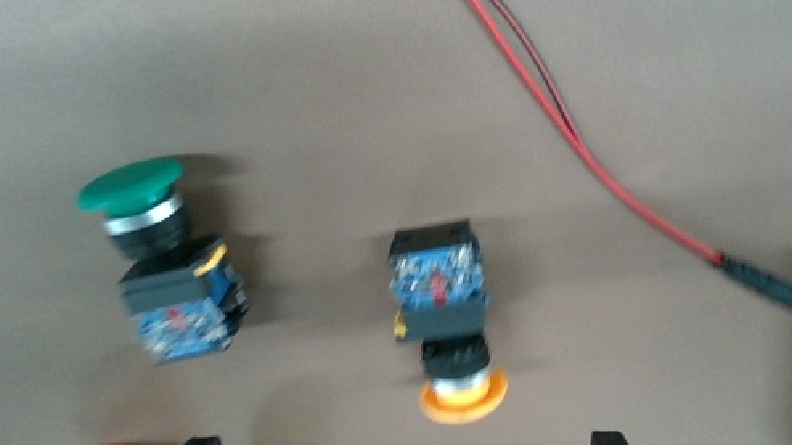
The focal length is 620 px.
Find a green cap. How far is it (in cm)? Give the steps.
Position in the image: (135, 188)
Opposite edges: (80, 207), (182, 173)
Span in pixels = √((182 − 80)² + (207 − 173)²) = 108 px
Physical span ≈ 3.8 cm
Depth = focal length × physical span ÷ span in pixels = 620 × 3.8 ÷ 108 = 21.8 cm
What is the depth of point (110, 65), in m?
0.24
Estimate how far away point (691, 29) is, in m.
0.23
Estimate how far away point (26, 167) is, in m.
0.25
